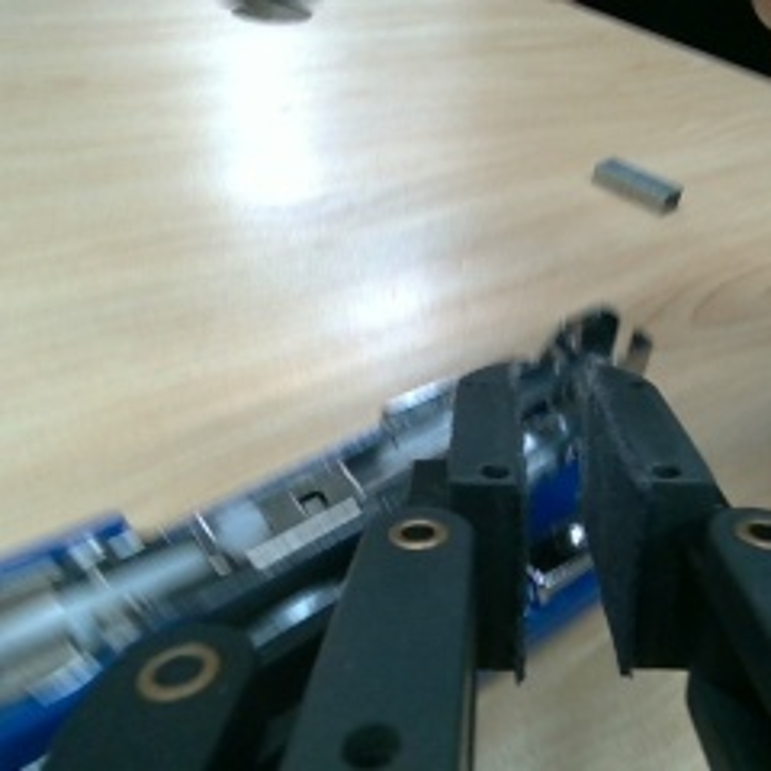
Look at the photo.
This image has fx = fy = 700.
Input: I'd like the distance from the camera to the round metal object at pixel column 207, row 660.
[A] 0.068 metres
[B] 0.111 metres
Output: [A]
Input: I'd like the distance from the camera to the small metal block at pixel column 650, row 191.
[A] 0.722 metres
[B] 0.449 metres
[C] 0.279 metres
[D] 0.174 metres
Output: [C]
